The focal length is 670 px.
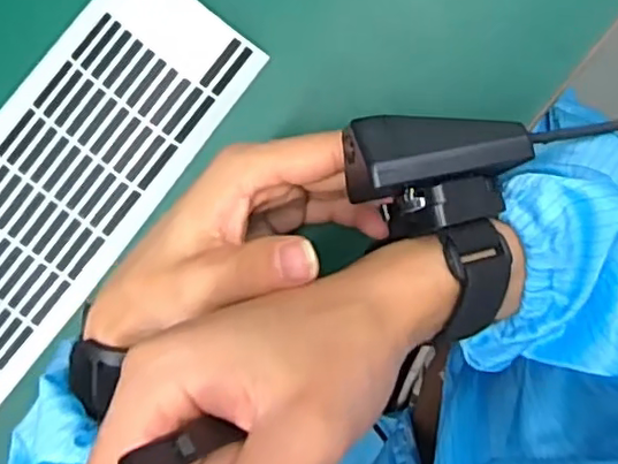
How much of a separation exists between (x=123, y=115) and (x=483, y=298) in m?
0.21

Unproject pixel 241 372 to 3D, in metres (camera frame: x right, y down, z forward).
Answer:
(-0.019, 0.040, 0.206)

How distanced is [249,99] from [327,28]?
0.06m

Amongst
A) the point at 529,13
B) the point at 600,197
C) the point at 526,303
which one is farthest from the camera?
the point at 529,13

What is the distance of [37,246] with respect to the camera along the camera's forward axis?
39.2 centimetres

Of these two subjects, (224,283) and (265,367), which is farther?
(224,283)

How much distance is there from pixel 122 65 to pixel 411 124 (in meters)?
0.18

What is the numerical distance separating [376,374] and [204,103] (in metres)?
0.20

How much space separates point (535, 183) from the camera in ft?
0.82

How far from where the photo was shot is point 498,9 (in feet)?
1.10

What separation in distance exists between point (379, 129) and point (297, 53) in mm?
131

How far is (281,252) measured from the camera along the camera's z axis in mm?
239

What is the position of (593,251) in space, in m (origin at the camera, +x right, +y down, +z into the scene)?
(0.108, 0.008, 0.244)

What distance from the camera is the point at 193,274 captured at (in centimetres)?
26.3

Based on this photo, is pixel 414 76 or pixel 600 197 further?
pixel 414 76

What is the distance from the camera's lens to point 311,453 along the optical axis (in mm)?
192

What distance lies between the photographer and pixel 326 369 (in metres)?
0.20

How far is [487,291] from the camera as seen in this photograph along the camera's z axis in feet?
0.81

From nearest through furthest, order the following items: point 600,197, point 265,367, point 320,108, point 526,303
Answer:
point 265,367, point 600,197, point 526,303, point 320,108

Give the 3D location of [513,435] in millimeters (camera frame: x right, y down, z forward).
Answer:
(111, 110, 361)

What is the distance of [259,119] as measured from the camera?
36.6 centimetres

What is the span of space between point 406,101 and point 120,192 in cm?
15.8

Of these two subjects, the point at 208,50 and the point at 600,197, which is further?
the point at 208,50
